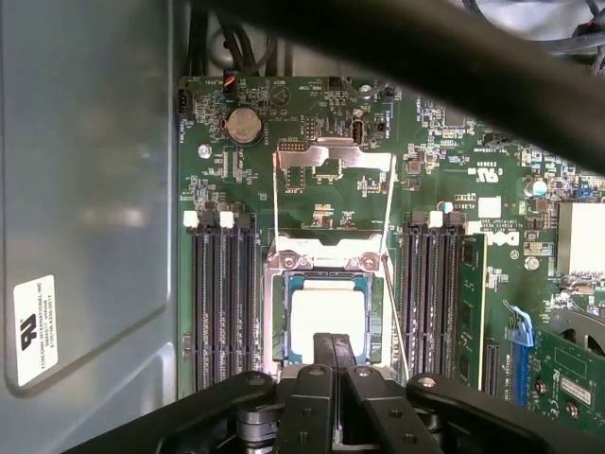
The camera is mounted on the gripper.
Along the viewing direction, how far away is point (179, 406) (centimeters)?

around 9.3 centimeters

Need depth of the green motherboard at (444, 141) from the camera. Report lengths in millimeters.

around 218 millimeters

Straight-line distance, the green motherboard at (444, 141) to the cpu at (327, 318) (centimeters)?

around 12.4 centimeters

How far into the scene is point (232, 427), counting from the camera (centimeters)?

around 9.8 centimeters

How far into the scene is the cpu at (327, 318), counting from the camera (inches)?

around 8.5 inches

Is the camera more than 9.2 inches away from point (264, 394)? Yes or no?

no

